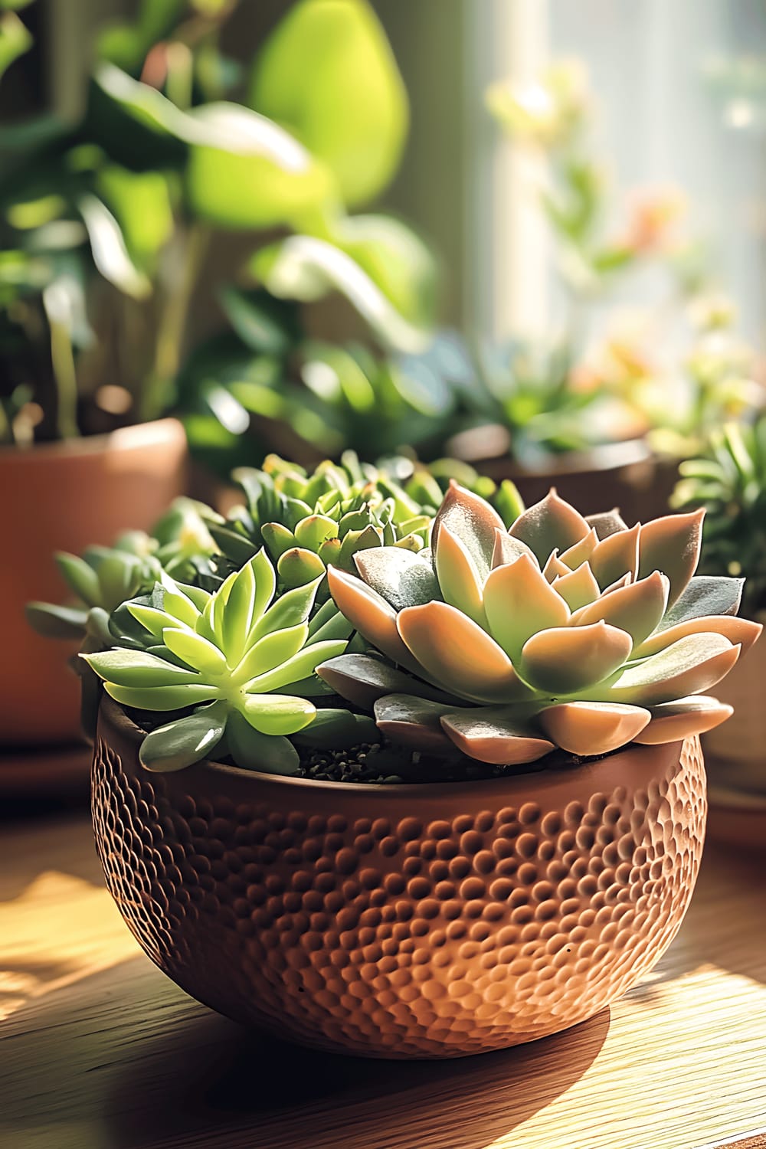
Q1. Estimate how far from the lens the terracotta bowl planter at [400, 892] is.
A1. That's 52.5 cm.

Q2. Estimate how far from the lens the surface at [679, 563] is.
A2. That's 57.0 cm.

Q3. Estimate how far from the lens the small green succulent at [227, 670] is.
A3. That's 55.9 cm.

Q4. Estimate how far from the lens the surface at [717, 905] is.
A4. That's 70.5 cm.

